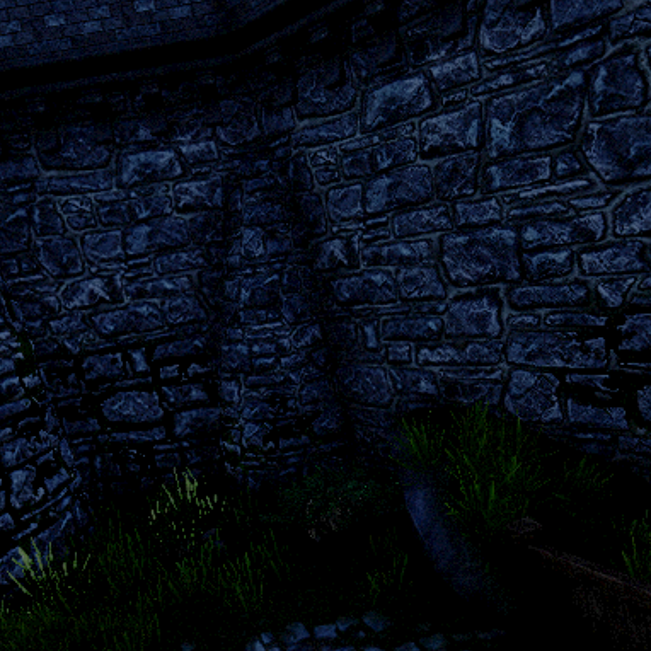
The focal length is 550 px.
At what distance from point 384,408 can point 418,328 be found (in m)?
1.68

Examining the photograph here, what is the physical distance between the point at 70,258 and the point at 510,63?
8.00m

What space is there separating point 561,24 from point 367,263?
159 inches

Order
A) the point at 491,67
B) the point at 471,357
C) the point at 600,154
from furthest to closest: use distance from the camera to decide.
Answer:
the point at 471,357 → the point at 491,67 → the point at 600,154

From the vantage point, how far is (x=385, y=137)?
879 cm

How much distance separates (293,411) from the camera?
9566mm

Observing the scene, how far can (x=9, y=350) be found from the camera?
8063 millimetres

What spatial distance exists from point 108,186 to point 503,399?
7903 mm

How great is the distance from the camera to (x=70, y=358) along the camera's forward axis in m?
10.5

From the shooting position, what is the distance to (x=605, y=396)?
24.7 ft

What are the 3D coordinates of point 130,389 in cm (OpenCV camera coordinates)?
(-398, 133, 1070)

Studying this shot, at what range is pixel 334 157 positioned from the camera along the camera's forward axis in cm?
943

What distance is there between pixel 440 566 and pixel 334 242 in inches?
218

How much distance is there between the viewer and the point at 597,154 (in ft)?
23.3

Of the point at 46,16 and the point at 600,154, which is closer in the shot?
the point at 600,154

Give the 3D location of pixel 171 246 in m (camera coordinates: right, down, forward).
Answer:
(-2.99, -1.47, 10.44)

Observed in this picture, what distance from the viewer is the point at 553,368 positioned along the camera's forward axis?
310 inches

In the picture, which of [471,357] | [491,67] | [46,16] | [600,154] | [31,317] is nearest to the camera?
[600,154]

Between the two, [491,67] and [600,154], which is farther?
[491,67]

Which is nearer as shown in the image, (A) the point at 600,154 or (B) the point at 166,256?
(A) the point at 600,154

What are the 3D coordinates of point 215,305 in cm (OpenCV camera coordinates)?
(-219, -34, 1067)

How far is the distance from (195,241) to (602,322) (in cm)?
700

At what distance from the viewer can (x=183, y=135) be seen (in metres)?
10.2
